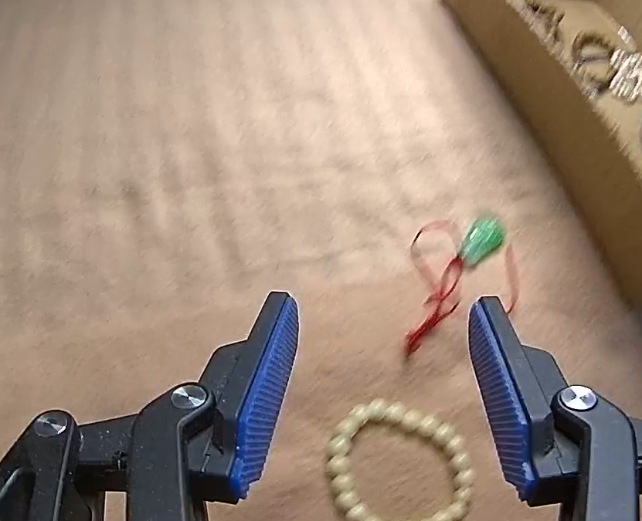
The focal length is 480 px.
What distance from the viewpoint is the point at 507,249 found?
21.8cm

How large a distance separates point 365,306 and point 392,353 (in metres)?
0.023

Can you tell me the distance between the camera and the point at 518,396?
0.080 m

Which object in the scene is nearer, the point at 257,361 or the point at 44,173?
the point at 257,361

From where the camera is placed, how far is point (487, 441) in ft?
0.604

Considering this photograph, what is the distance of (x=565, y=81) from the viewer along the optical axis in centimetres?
19.5

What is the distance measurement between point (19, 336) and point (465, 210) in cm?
21.7

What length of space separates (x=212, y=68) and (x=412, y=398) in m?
0.194

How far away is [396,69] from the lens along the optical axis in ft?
0.836

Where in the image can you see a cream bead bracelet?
(400,471)

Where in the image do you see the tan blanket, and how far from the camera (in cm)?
(70, 178), 20.6 cm

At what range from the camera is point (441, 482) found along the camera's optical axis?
6.94 inches

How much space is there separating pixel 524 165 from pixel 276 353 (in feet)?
0.638

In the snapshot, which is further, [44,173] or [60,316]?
[44,173]

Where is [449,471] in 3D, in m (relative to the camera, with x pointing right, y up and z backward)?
(0.049, -0.089, -0.178)

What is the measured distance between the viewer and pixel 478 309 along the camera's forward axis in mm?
111

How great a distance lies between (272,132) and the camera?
228mm

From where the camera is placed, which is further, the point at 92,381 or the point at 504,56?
the point at 504,56

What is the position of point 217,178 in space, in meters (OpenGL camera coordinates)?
(-0.048, 0.037, -0.215)
